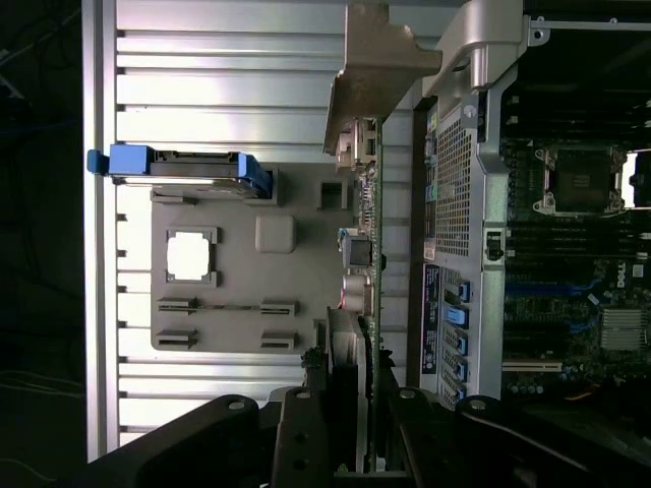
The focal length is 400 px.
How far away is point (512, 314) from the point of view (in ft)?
1.409

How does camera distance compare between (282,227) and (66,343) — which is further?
(66,343)

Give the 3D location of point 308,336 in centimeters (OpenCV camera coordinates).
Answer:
(-1.7, 9.6, 44.1)

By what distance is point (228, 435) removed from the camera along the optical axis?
95 mm

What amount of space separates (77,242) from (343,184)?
1.228 m

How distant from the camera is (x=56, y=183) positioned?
1301mm

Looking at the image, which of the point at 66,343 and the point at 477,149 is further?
the point at 66,343

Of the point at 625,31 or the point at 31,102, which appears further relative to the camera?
the point at 31,102

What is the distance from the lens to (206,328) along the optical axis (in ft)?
1.444

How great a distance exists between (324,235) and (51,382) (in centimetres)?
136.6

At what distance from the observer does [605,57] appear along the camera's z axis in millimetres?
329

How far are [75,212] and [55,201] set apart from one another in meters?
0.079

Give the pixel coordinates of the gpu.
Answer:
[368, 238]

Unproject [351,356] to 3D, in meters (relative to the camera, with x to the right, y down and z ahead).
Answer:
(0.009, 0.035, 0.132)

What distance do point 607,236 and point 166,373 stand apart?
507 millimetres

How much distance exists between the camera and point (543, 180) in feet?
1.378

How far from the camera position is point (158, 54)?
1.435 feet

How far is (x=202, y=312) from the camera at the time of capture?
17.24 inches
